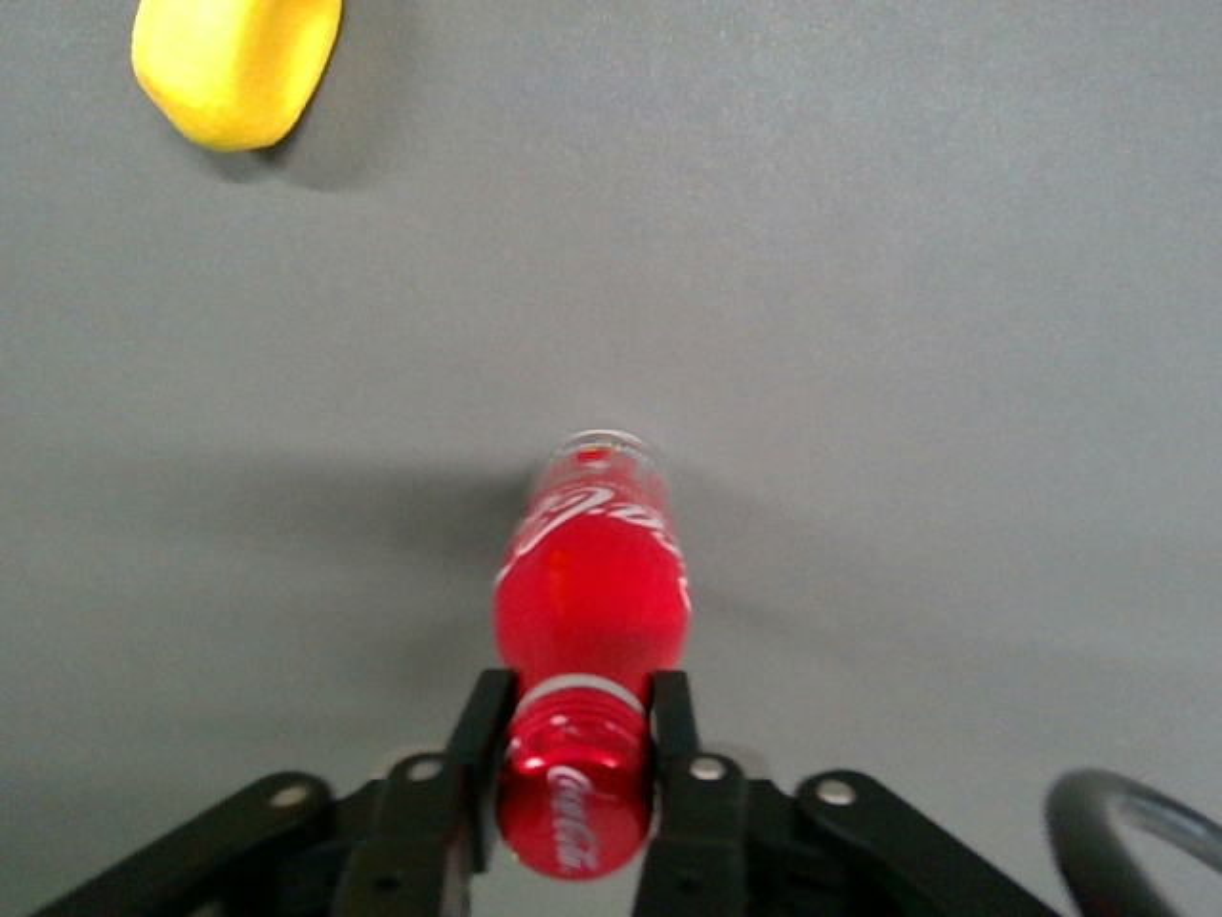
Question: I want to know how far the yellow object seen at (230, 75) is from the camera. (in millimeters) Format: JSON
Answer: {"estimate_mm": 216}

